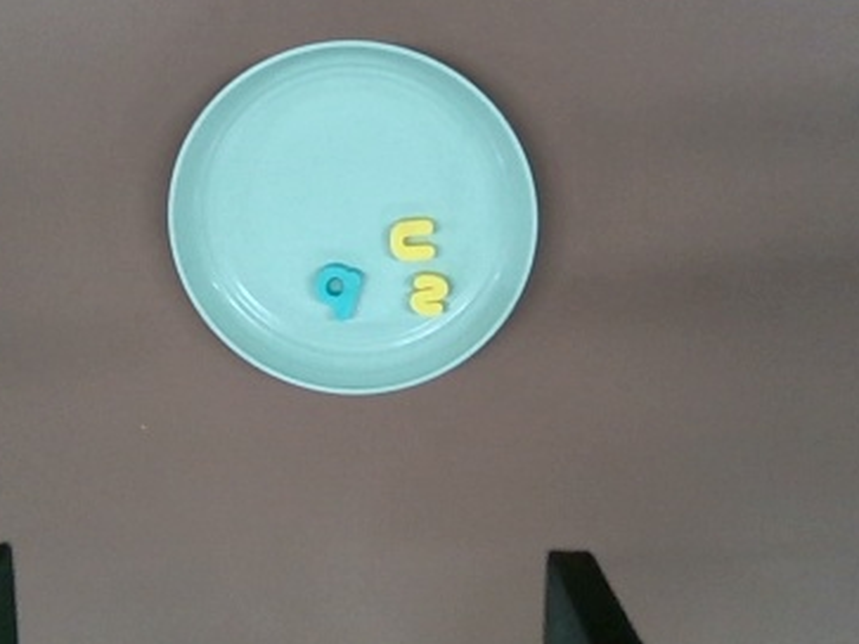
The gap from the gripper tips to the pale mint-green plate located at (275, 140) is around 35.6 cm.
